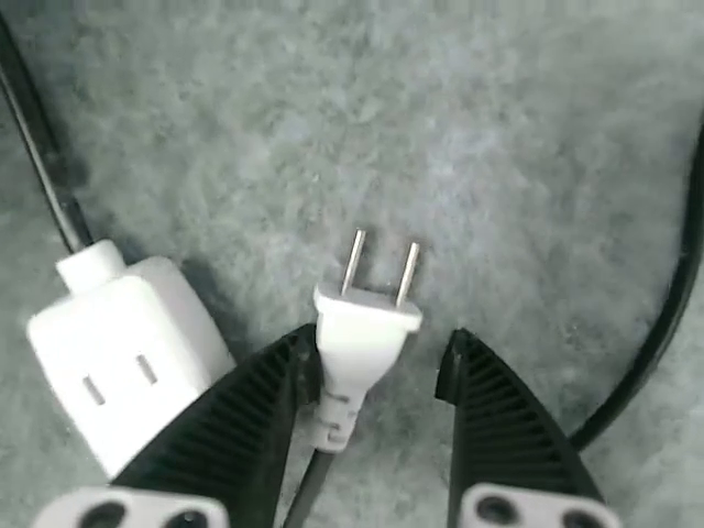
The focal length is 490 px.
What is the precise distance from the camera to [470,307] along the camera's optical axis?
121mm

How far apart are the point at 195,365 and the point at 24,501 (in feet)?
0.25

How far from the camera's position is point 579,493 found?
77 mm

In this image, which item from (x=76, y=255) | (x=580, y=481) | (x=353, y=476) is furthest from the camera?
(x=353, y=476)

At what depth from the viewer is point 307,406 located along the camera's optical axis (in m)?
0.12

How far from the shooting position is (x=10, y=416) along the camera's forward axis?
122 mm

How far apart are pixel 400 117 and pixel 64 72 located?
6.8 cm

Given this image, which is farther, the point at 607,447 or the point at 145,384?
the point at 607,447

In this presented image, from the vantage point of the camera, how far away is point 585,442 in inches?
5.24

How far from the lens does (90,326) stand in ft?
0.32

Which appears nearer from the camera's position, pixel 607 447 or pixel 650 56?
pixel 650 56

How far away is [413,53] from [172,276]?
68 mm

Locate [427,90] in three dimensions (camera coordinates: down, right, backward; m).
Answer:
(-0.036, 0.013, -0.104)

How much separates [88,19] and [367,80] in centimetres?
5.5

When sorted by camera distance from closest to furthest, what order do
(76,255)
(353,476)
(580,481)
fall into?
(580,481) → (76,255) → (353,476)

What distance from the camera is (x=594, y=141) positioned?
10.9 centimetres

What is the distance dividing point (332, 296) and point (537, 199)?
0.05 m

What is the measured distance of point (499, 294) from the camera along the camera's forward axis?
120 mm

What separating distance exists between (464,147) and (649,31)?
4.4 cm

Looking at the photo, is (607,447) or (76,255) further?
(607,447)

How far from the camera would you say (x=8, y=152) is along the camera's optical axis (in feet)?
0.33

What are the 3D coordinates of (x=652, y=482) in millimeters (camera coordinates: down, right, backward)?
(63, 83, -143)

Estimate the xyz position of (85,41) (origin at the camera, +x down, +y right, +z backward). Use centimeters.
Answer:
(-4.3, -5.4, -9.6)
